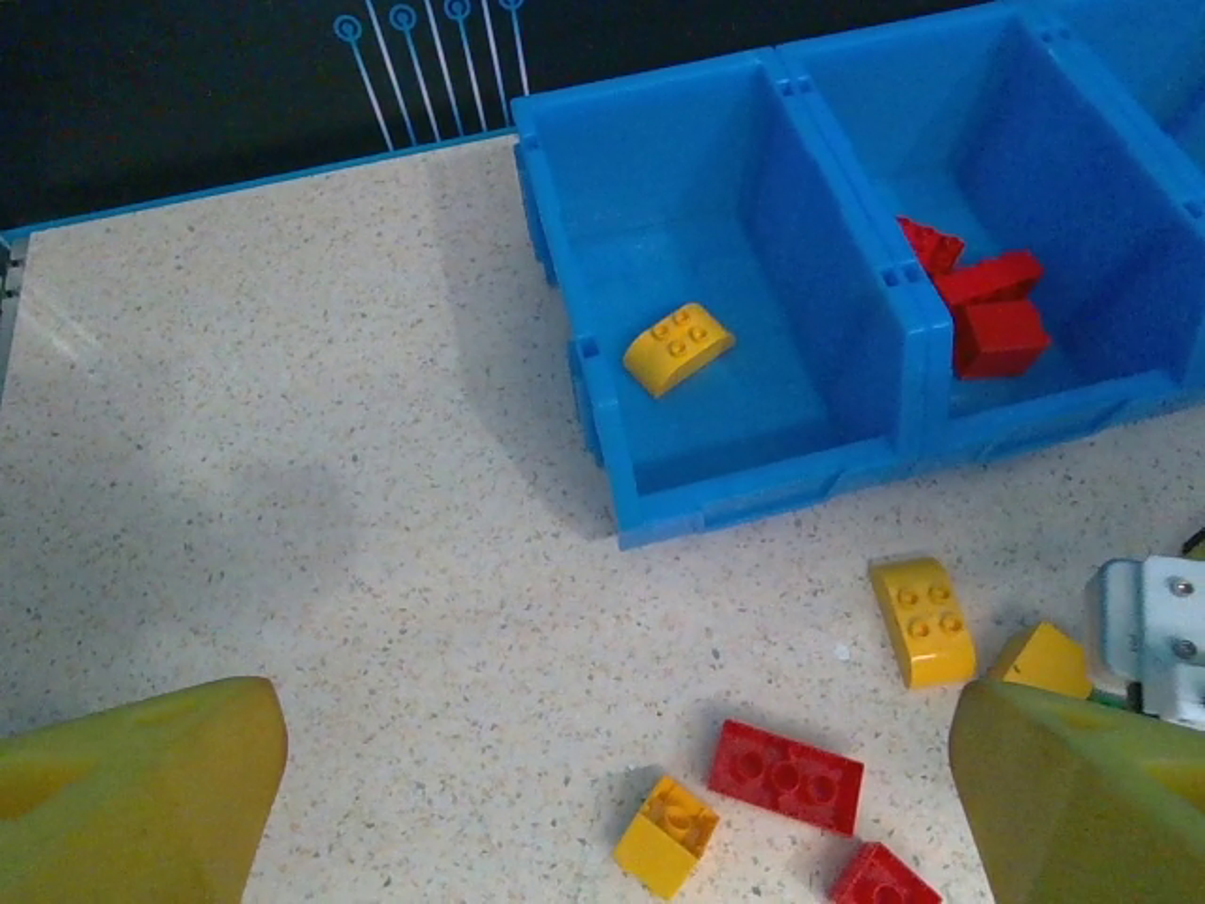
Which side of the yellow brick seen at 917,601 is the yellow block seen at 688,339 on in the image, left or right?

left

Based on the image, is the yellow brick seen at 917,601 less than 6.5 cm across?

yep

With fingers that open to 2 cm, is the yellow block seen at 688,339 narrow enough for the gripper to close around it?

nope

